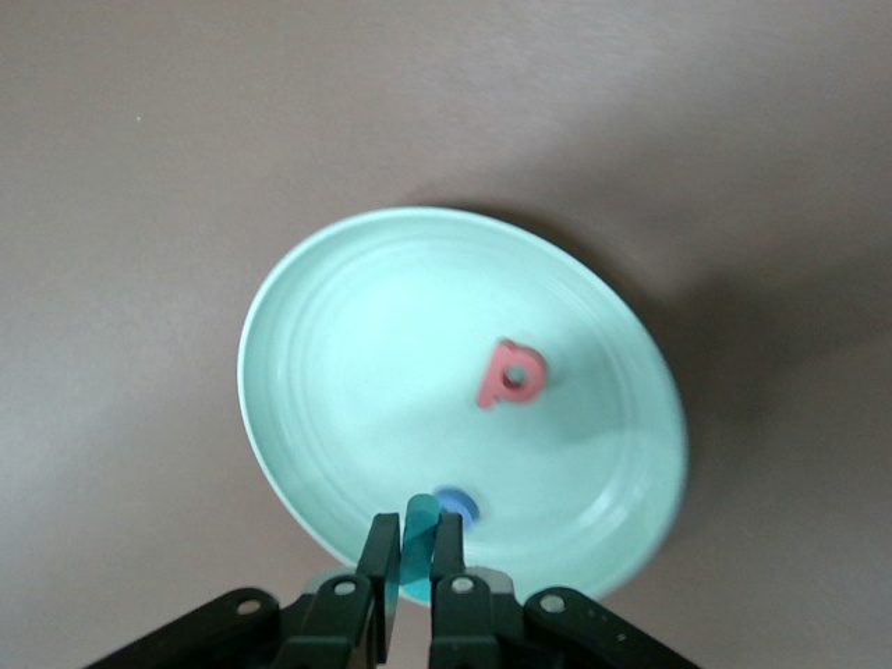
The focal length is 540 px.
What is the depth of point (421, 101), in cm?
20.3
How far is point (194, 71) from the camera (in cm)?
22.6
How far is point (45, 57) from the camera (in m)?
0.245
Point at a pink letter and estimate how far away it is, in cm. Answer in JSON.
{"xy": [516, 372], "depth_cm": 22.5}
